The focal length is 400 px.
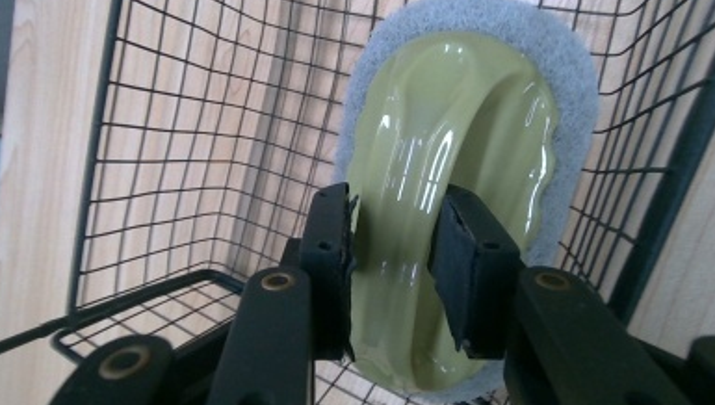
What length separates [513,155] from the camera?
0.10 metres

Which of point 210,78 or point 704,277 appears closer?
point 704,277

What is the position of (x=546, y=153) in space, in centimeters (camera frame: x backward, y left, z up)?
(-9.9, -4.6, 1.2)

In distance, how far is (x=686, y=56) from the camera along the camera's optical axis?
0.13 meters

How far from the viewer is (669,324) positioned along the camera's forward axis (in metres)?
0.14

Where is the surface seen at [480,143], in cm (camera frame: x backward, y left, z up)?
(-9.6, -2.9, 1.4)

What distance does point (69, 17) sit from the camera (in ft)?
0.77

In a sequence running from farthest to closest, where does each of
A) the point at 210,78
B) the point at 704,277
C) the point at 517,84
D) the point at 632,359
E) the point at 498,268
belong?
the point at 210,78 > the point at 704,277 > the point at 517,84 > the point at 498,268 > the point at 632,359

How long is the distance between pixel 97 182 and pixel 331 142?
0.523 ft

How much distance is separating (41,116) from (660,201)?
12.55 inches

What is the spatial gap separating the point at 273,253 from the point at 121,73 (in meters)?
0.14

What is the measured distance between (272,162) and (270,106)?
1.04 inches

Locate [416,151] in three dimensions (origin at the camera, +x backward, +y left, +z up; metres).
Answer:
(-0.089, -0.013, 0.011)

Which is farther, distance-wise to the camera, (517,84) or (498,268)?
(517,84)

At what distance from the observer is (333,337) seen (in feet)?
0.25

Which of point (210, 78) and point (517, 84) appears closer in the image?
point (517, 84)

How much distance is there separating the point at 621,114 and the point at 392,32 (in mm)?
87

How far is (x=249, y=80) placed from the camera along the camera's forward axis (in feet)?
0.62

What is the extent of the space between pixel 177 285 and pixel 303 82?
109 mm

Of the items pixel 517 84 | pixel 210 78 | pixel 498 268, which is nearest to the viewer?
pixel 498 268

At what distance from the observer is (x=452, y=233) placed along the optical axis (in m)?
0.08

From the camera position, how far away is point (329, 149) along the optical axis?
181mm

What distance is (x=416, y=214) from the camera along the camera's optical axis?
89mm
